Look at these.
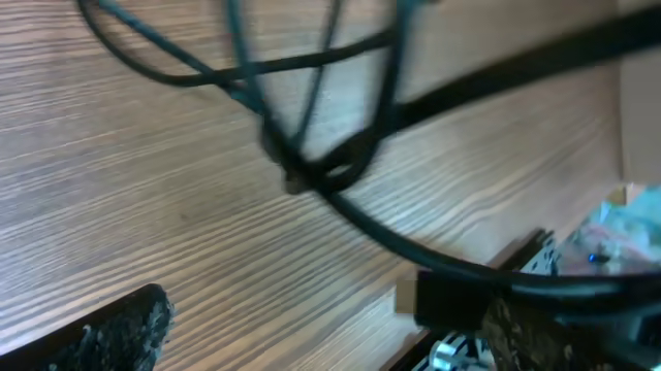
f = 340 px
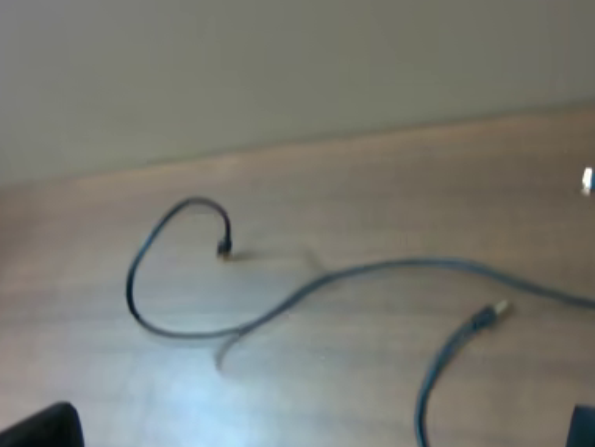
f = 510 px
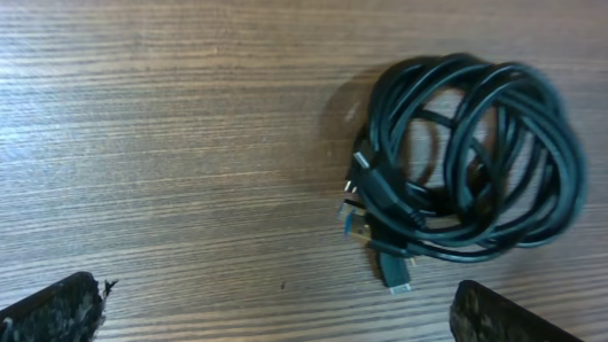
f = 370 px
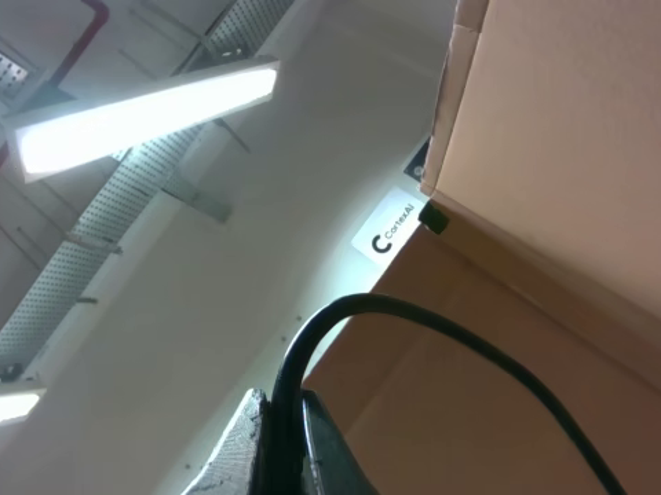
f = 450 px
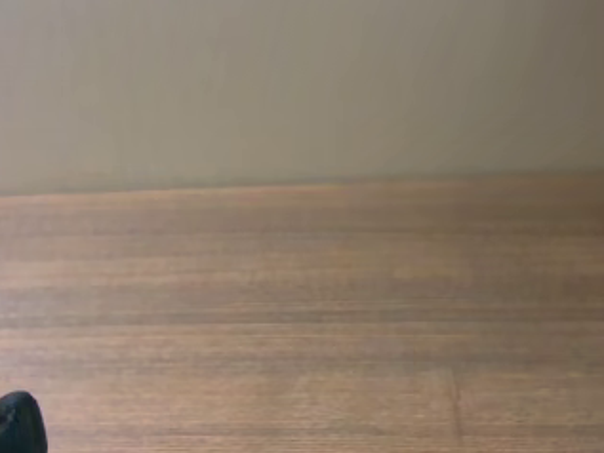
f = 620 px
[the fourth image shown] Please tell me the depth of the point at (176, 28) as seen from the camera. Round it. about 1.93 m
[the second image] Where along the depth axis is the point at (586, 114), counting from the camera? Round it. about 0.49 m
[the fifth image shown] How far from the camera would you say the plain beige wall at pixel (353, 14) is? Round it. about 0.56 m
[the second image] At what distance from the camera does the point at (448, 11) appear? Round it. about 0.46 m
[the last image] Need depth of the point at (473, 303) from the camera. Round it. about 0.43 m
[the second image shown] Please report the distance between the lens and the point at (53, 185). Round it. about 0.84 m
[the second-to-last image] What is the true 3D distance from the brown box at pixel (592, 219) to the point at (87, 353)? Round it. about 2.79 m
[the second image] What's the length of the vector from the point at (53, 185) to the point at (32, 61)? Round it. about 0.25 m
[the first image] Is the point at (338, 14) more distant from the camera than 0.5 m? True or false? false
